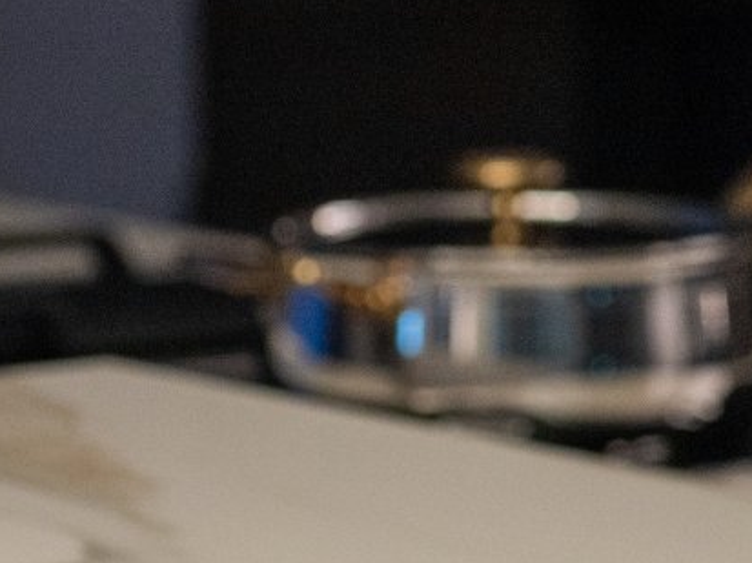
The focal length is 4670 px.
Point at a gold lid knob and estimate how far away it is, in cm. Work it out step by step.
Location: (508, 186)
Endpoints: (496, 245), (518, 152)
Size in pixels = √((518 − 496)² + (245 − 152)²) = 96 px
Physical size ≈ 4.9 cm
Distance = focal length × physical size ÷ size in pixels = 4670 × 4.9 ÷ 96 = 238.4 cm
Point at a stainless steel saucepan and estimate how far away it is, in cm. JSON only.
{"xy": [538, 285], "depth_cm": 219.9}
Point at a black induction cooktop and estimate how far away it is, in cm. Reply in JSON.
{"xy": [237, 352], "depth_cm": 246.4}
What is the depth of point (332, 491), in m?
1.800
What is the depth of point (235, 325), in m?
2.458
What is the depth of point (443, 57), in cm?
315.3
